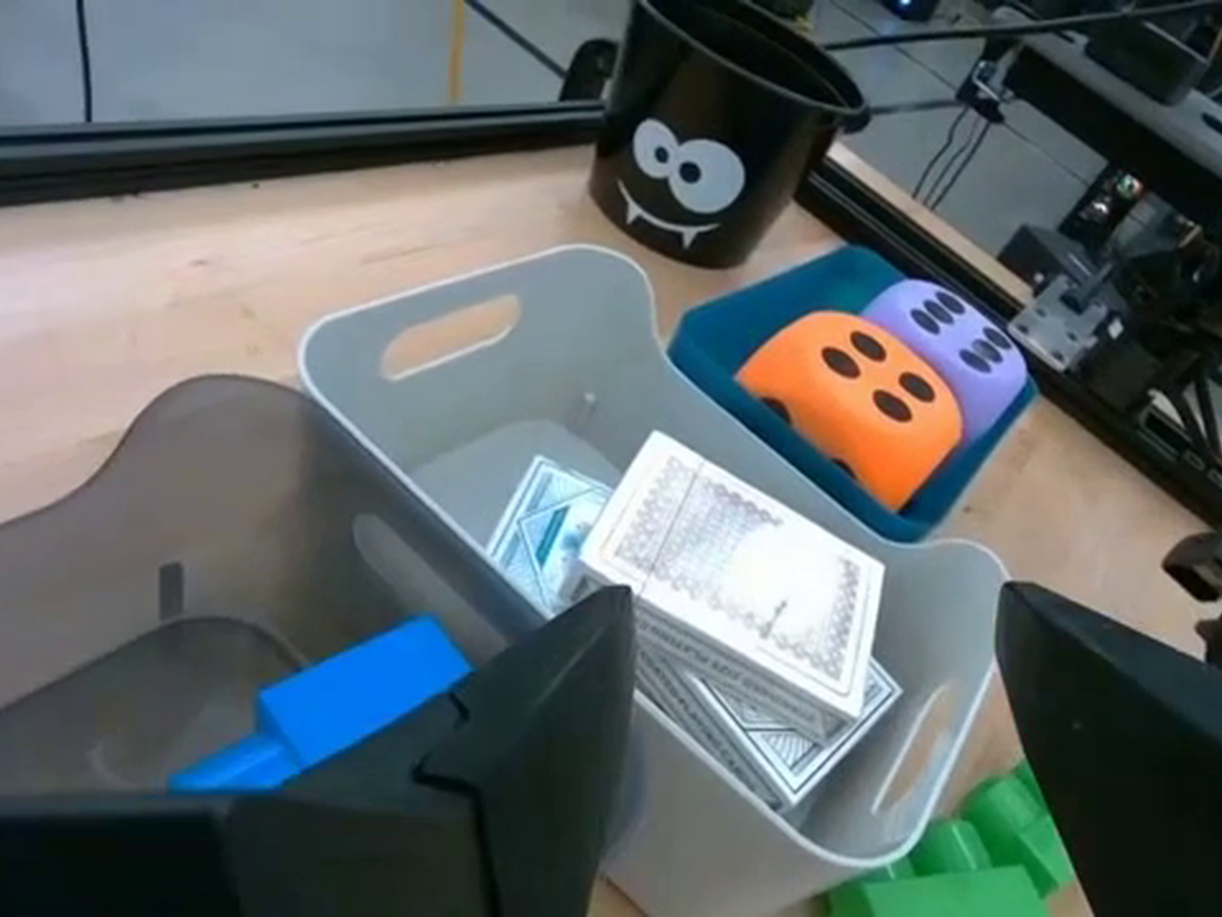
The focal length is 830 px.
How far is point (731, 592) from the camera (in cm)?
24.5
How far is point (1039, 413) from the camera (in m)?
0.564
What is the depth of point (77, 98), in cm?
161.7
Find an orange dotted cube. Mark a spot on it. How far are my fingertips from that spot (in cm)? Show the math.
Where the fingertips would meet: pixel (811, 612), depth ≈ 11.0 cm
Orange dotted cube: pixel (838, 378), depth ≈ 31.0 cm
Ahead = object depth - fingertip depth = 31.0 - 11.0 = 20.0 cm
Right of the fingertips ≈ 2.9 cm
Down from the fingertips ≈ -5.3 cm
Distance = √(ahead² + right² + down²) = √(20.0² + 2.9² + (-5.3)²) = 20.9 cm
